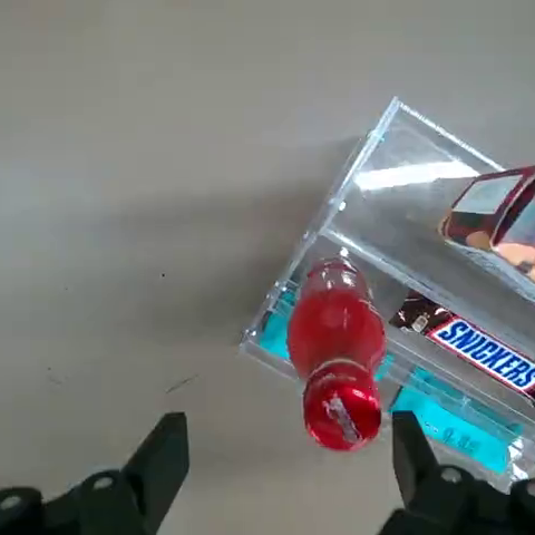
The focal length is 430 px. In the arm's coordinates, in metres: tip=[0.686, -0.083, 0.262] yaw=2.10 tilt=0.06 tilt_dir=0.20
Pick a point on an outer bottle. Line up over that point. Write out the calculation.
Outer bottle: pixel (336, 323)
Where the gripper would land: (299, 376)
Error right in the picture ≈ 0.016 m
Error up in the picture ≈ 0.022 m
Picture right, in the arm's axes = (cos(yaw), sin(yaw)) = (cos(2.10), sin(2.10)) = (-0.505, 0.863)
Picture up, in the arm's axes = (-sin(yaw), cos(yaw)) = (-0.863, -0.505)
Move = error right × picture right + error up × picture up = 0.016 × (-0.505, 0.863) + 0.022 × (-0.863, -0.505) = (-0.027, 0.003) m
Target = tip + move = (0.686, -0.083) + (-0.027, 0.003) = (0.659, -0.080) m
Distance to move = √((-0.027)² + 0.003²) = 0.027 m
Lined up to begin with (within 0.02 m)? 0.027 ≥ 0.02, so no
